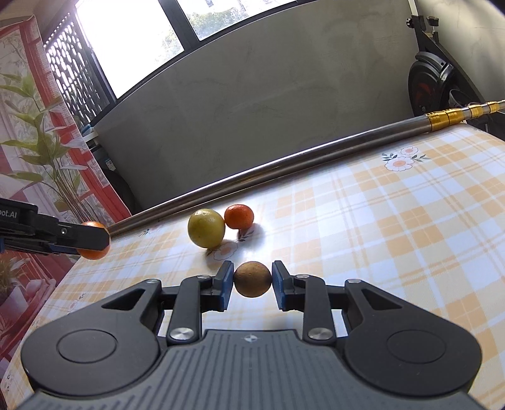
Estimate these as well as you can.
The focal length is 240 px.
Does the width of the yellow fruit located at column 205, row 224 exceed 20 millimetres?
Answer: yes
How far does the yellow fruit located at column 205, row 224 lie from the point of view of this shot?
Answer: ~262 millimetres
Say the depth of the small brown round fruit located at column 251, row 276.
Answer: ~132 millimetres
